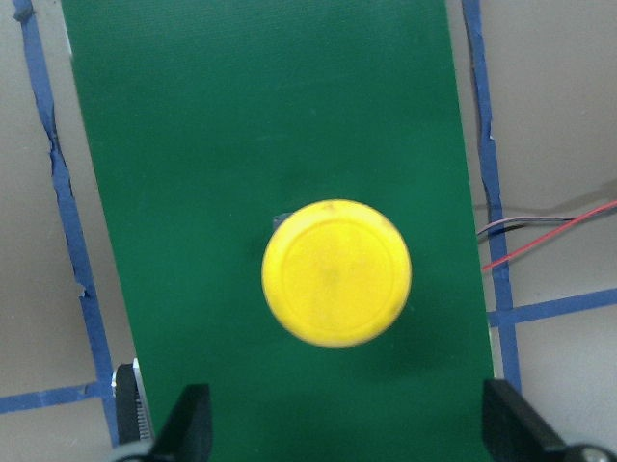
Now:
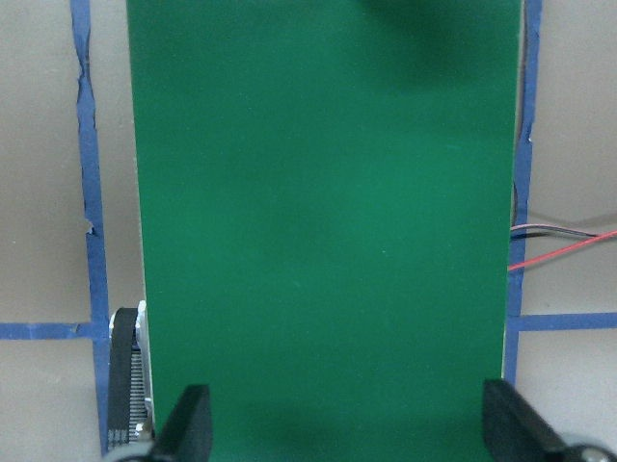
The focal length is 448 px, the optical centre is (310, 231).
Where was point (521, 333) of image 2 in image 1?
[516, 325]
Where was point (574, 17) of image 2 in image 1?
[512, 14]
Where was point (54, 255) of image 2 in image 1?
[52, 323]
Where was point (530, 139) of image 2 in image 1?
[491, 136]
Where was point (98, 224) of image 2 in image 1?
[90, 286]
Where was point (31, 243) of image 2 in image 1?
[28, 314]
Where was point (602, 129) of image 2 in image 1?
[559, 115]
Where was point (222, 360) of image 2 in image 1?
[221, 404]
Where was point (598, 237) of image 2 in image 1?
[575, 220]
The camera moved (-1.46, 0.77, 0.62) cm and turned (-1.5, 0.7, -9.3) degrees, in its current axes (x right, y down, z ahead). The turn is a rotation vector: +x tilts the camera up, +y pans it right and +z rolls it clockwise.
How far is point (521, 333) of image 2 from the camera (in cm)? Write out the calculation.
Same point in image 1: (516, 325)
Lens distortion: small
With the camera's turn undone = (516, 325) rotated by (1.5, -0.7, 9.3) degrees = (492, 344)
Parallax in x = 492 − 521 = -29 px
Pixels from centre = 492 − 310 = 182 px
Depth = (focal length × move right − pixels from centre × move ahead) / parallax = (448 × (-1.46) − 182 × 0.62) / (-29) = (-654.08 − 112.84) / (-29) = -766.92 / (-29) = 26.4 cm
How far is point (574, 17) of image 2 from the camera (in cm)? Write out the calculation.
Same point in image 1: (512, 14)
Lens distortion: small
With the camera's turn undone = (512, 14) rotated by (1.5, -0.7, 9.3) degrees = (541, 36)
Parallax in x = 541 − 574 = -33 px
Pixels from centre = 541 − 310 = 231 px
Depth = (focal length × move right − pixels from centre × move ahead) / parallax = (448 × (-1.46) − 231 × 0.62) / (-33) = (-654.08 − 143.22) / (-33) = -797.3 / (-33) = 24.2 cm
